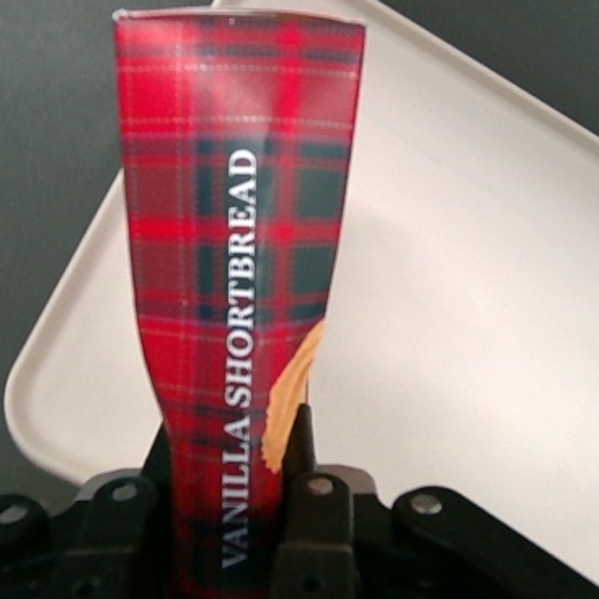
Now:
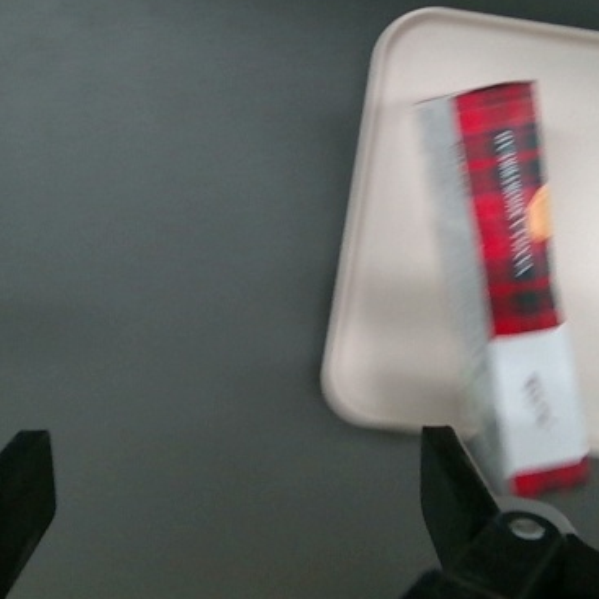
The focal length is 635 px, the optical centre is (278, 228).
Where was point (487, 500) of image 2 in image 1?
on the gripper
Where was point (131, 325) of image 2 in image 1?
out of view
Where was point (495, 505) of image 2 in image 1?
on the gripper
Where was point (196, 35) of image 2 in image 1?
out of view
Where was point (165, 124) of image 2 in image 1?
out of view
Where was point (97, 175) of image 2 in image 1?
out of view
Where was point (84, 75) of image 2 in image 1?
out of view
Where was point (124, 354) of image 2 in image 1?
out of view
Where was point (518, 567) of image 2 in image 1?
on the gripper
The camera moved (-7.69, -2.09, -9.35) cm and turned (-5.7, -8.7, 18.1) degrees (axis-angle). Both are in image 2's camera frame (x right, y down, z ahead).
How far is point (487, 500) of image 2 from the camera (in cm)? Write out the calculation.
Same point in image 1: it moves with the camera, so can't triangulate
Estimated depth ≈ 11.4 cm
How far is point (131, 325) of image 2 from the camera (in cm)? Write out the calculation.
Same point in image 1: out of view, so can't triangulate
Estimated depth ≈ 41.3 cm
